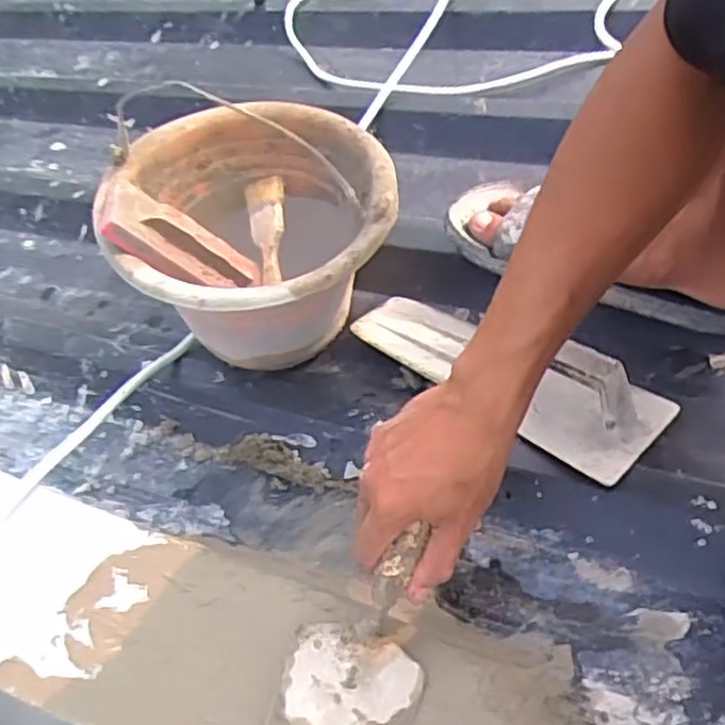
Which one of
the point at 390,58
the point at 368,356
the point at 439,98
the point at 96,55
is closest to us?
the point at 368,356

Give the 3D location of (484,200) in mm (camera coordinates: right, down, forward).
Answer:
(118, -155, 682)

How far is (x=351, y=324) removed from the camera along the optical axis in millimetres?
701

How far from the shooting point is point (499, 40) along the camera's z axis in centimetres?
93.1

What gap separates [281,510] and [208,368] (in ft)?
0.55

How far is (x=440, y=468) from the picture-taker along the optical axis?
0.43 m

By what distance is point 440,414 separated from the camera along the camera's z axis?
1.458ft

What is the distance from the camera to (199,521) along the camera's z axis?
63.2cm

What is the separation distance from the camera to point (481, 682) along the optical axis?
46.7 centimetres

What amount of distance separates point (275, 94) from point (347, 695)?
2.525ft

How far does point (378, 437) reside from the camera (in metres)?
0.46

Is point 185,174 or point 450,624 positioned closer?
point 450,624

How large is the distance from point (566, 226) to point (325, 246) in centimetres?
44.1

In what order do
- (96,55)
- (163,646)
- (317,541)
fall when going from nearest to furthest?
(163,646) < (317,541) < (96,55)

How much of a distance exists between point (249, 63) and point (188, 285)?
24.98 inches

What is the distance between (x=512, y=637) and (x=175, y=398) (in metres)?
0.38

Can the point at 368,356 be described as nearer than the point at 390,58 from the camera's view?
Yes

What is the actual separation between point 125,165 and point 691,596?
0.57m

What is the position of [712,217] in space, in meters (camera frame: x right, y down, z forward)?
(0.258, -0.107, 0.519)

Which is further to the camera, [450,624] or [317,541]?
[317,541]

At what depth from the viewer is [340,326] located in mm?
703

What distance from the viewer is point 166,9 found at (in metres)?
1.19

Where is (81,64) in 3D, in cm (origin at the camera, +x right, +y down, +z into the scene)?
(-45.8, -48.6, 118.3)
